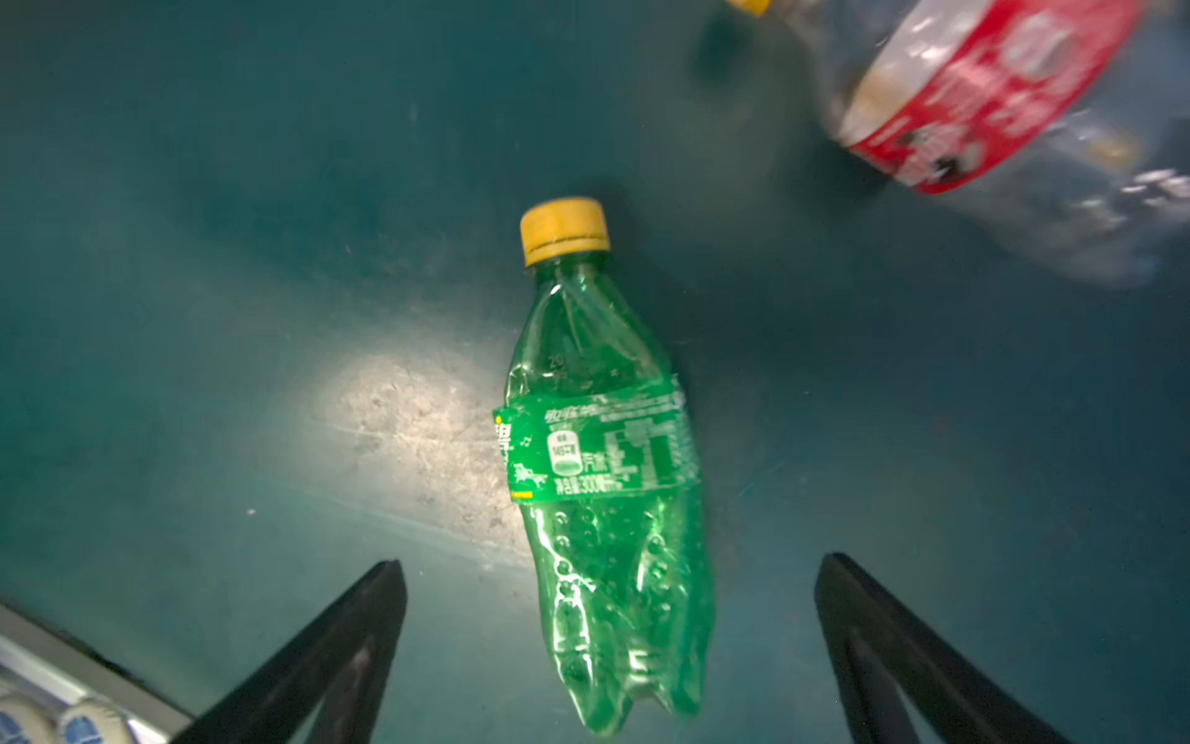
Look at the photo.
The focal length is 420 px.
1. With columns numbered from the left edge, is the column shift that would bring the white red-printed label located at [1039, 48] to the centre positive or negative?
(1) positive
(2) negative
2
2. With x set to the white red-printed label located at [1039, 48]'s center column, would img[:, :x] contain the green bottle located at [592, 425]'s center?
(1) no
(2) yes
2
